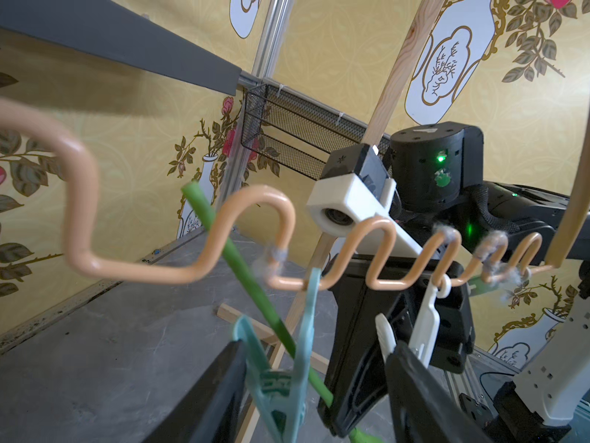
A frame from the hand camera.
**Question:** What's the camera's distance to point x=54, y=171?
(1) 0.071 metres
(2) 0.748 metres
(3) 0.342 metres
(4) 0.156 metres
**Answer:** 3

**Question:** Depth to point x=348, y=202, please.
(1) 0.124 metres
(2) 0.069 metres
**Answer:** 1

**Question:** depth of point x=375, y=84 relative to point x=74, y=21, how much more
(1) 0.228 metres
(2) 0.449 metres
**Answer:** 2

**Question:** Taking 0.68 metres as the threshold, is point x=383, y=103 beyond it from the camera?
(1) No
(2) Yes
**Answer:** 1

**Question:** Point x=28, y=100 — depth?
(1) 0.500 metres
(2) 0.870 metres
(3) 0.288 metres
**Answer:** 3

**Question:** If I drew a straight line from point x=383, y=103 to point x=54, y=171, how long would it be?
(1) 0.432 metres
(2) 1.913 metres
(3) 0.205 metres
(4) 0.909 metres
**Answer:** 1

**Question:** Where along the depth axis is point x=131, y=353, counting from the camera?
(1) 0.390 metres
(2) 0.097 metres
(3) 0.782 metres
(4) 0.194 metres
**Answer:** 1

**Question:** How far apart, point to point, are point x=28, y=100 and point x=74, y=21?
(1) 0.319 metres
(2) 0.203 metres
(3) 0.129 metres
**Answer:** 2

